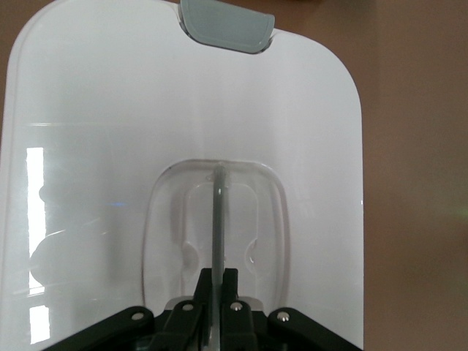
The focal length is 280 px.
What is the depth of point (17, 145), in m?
0.17
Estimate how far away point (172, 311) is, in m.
0.12
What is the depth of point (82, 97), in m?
0.19
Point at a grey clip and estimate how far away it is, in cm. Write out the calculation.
Pixel: (216, 23)
Endpoints: (181, 15), (269, 37)
Size in the image = sqrt((269 - 181)**2 + (37 - 15)**2) = 91 px
Real size ~ 7.2 cm
Depth = focal length * real size / size in the image = 280 * 7.2 / 91 = 22.2 cm
